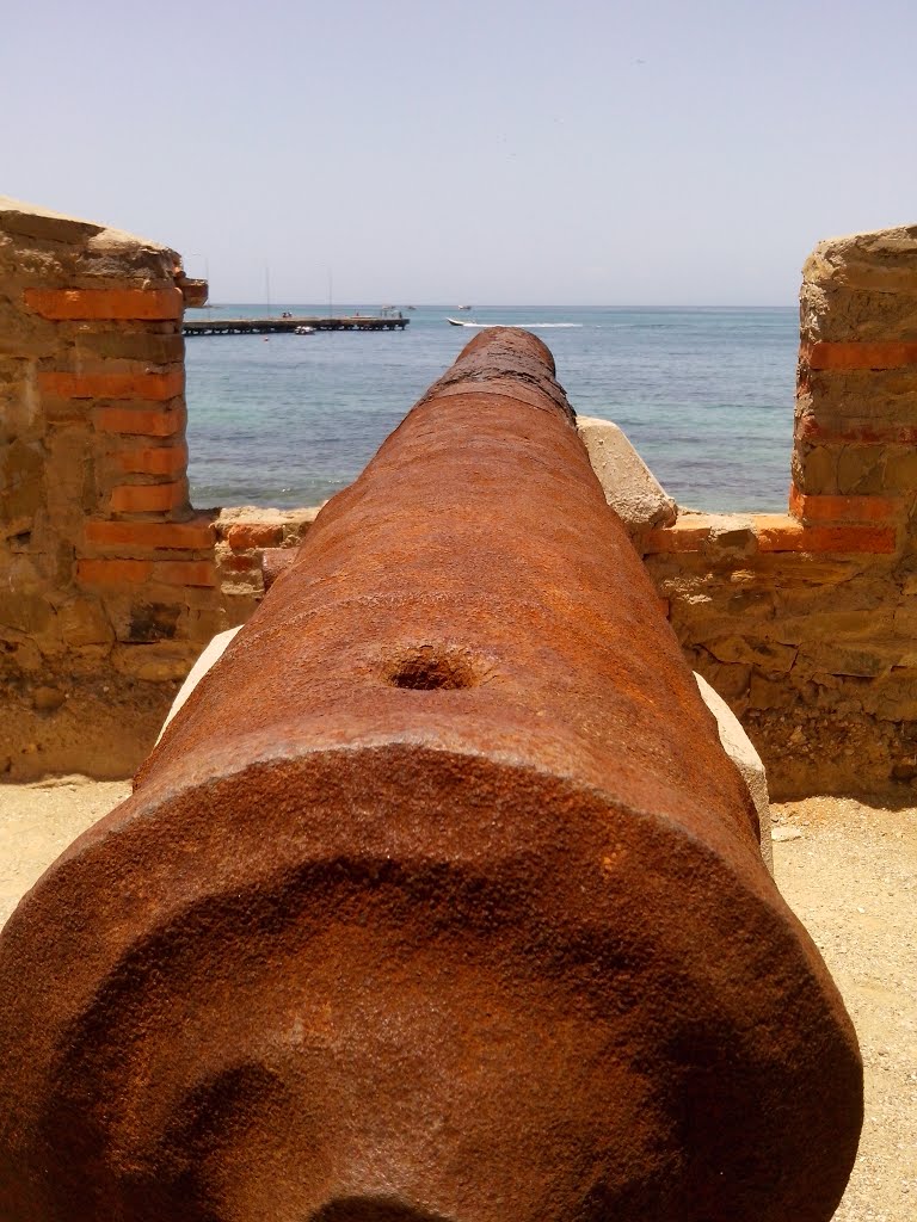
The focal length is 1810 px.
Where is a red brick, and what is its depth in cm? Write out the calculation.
Position in the image: (105, 303)
Edges: (24, 301), (184, 304)
Span in pixels = √((184 - 24)² + (304 - 301)²) = 160 px
Real span ≈ 27.0 cm
Distance = focal length × real span / span in pixels = 1810 × 27.0 / 160 = 305.4 cm
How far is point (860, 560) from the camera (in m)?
3.116
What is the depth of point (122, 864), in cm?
231.5
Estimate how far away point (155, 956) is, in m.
2.313
